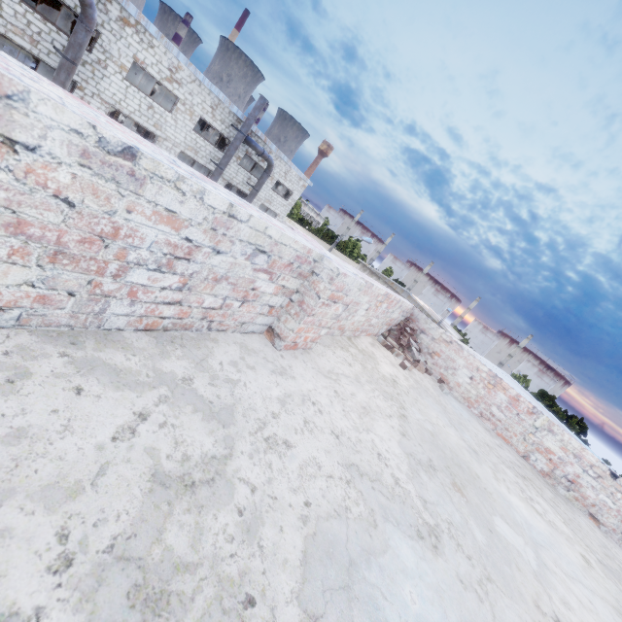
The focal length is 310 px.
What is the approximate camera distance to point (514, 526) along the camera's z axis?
2.72 meters

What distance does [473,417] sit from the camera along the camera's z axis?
544 centimetres

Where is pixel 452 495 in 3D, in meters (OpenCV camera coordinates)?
(1.10, 1.43, 2.41)

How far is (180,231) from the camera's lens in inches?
53.0

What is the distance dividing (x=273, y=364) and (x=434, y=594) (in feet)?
4.85

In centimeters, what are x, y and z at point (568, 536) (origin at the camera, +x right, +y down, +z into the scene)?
(286, 251, 346)

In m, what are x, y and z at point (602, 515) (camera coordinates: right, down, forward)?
(4.52, 3.17, 4.82)

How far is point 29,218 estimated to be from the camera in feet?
3.12

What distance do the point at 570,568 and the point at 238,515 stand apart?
3.42m

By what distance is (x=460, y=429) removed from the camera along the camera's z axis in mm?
4184

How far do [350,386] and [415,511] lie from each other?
1.13m

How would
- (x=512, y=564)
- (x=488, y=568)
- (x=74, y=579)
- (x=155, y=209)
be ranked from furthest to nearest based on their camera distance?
(x=512, y=564) > (x=488, y=568) > (x=155, y=209) > (x=74, y=579)

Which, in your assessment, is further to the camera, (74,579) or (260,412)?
(260,412)

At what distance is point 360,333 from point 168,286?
3475mm

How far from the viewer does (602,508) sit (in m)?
4.83

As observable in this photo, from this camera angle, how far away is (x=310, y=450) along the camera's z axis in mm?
1710

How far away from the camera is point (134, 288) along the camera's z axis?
138 centimetres

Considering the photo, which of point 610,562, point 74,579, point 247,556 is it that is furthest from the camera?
point 610,562

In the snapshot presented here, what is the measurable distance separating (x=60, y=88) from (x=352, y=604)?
204 centimetres

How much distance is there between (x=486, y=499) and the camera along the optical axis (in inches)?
110

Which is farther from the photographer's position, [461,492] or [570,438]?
[570,438]

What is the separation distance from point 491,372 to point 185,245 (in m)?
5.89

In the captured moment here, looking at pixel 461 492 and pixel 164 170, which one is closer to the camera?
pixel 164 170
